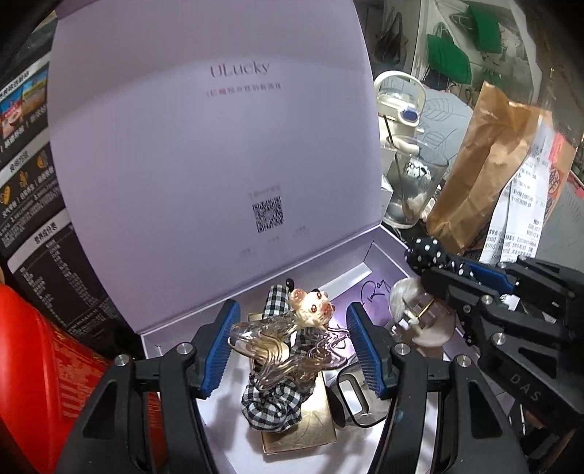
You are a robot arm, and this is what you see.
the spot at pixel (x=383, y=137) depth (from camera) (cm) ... 24
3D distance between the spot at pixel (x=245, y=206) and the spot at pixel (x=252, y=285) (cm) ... 6
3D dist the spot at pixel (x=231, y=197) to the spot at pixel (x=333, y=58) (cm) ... 12
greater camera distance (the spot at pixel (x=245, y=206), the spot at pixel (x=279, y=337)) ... spot at pixel (x=245, y=206)
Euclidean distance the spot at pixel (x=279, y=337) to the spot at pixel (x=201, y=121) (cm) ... 11
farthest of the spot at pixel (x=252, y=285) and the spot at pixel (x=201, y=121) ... spot at pixel (x=252, y=285)
